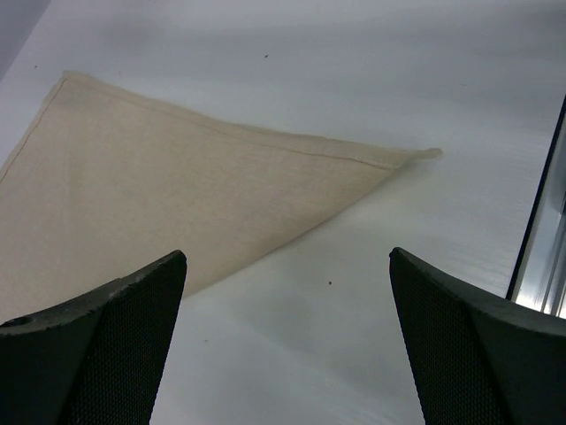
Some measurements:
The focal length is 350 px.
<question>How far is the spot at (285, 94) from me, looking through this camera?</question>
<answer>It's about 286 mm away.</answer>
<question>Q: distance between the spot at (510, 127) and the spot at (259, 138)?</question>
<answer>Around 173 mm.</answer>
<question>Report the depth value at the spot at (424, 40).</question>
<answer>Estimated at 251 mm.</answer>
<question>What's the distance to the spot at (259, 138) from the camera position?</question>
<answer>Approximately 280 mm.</answer>
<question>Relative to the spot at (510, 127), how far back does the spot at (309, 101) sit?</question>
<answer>About 67 mm.</answer>
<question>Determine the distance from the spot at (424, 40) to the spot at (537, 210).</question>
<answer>About 145 mm, straight-line.</answer>
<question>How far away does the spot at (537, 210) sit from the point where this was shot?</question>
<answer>187 mm or so.</answer>
